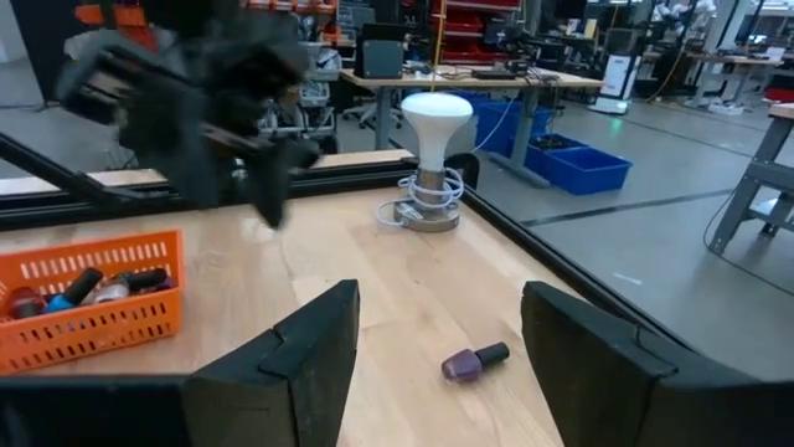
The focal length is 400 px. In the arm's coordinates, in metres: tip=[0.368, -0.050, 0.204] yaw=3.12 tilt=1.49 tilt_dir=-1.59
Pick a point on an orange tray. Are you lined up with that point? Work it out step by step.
Orange tray: at (45, 340)
Spot straight below the gripper: below the picture
Gap right in the picture ≈ -0.278 m
Gap up in the picture ≈ 0.144 m
Picture right, in the arm's axes = (cos(yaw), sin(yaw)) = (cos(3.12), sin(3.12)) = (-1.000, 0.022)
Picture up, in the arm's axes = (-sin(yaw), cos(yaw)) = (-0.022, -1.000)
Move = gap right × picture right + gap up × picture up = -0.278 × (-1.000, 0.022) + 0.144 × (-0.022, -1.000) = (0.275, -0.150) m
Target = tip + move = (0.368, -0.050) + (0.275, -0.150) = (0.643, -0.200) m
Length of the move = √(0.275² + (-0.150)²) = 0.313 m
Lined up (within 0.02 m)? 0.313 ≥ 0.02, so no
